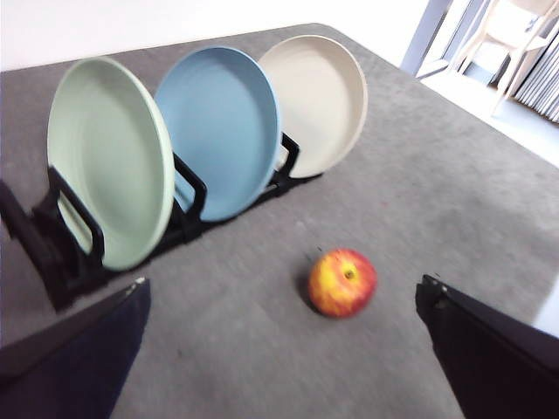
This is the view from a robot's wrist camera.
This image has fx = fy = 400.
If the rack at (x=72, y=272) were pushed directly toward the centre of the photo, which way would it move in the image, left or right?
right
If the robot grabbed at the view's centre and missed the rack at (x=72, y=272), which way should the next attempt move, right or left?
left
